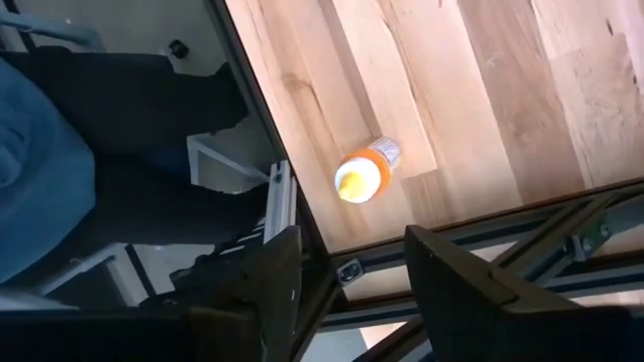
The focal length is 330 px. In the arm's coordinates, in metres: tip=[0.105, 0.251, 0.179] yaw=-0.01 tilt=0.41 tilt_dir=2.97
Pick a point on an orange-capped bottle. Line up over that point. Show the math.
Orange-capped bottle: pixel (363, 176)
Going straight down, the gripper lands at: (427, 144)
Error right in the image ≈ -0.026 m
Error up in the image ≈ -0.005 m
Image right, in the arm's axes = (cos(yaw), sin(yaw)) = (cos(-0.01), sin(-0.01)) = (1.000, -0.010)
Image up, in the arm's axes = (-sin(yaw), cos(yaw)) = (0.010, 1.000)
Move = error right * image right + error up * image up = -0.026 * (1.000, -0.010) + (-0.005) * (0.010, 1.000) = (-0.026, -0.005) m
Goal = tip + move = (0.105, 0.251) + (-0.026, -0.005) = (0.079, 0.246) m
Length of the move = sqrt((-0.026)^2 + (-0.005)^2) = 0.026 m
Lined up already (within 0.02 m)? 0.026 >= 0.02, so no
